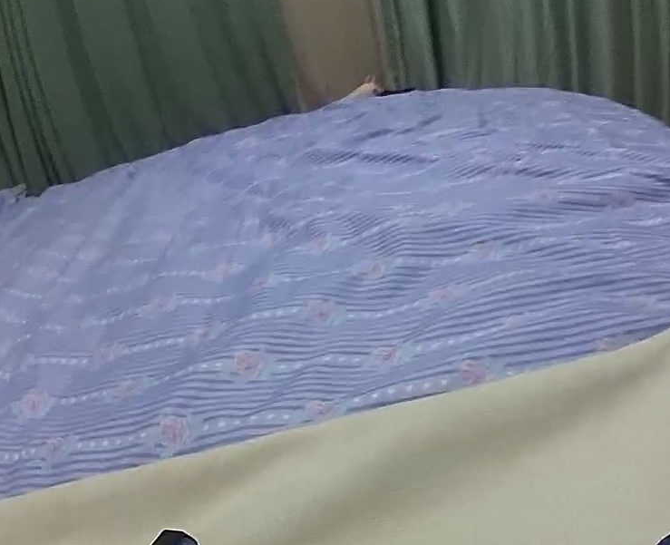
Of pixel (295, 254) and pixel (331, 156), which has the smaller depth?
a. pixel (295, 254)
b. pixel (331, 156)
a
Tell me the distance from the viewpoint to pixel (191, 510).
a. 10 in
b. 16 in
c. 47 in
d. 27 in
a
please estimate depth for pixel (103, 184)
a. 79 in
b. 40 in
b
i need the depth for pixel (577, 37)
a. 70 in
b. 37 in
a
